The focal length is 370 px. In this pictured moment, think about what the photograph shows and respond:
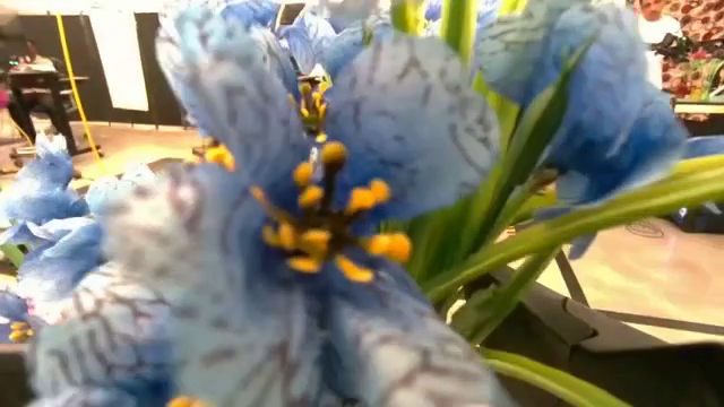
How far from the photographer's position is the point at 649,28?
2938 mm

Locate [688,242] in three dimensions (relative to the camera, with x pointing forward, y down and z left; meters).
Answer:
(2.479, 0.254, -2.207)

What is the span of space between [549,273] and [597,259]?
41.6 cm

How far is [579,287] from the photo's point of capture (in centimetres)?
198.7

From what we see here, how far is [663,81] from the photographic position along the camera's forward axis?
2895 mm

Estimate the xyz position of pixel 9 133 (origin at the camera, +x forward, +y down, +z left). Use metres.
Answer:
(3.713, -0.736, 3.676)

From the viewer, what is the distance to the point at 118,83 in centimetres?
421.5

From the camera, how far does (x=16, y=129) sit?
3716mm

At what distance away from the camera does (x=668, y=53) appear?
9.427 feet

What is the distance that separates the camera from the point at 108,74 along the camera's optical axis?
13.599 ft

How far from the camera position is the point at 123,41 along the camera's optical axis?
13.415 ft

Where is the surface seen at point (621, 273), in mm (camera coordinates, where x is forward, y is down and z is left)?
(2126, 397, -1497)

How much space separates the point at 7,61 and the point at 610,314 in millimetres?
5314

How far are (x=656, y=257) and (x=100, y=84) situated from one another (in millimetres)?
5511

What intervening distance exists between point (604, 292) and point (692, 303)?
410 millimetres

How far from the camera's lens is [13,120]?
3.67 metres
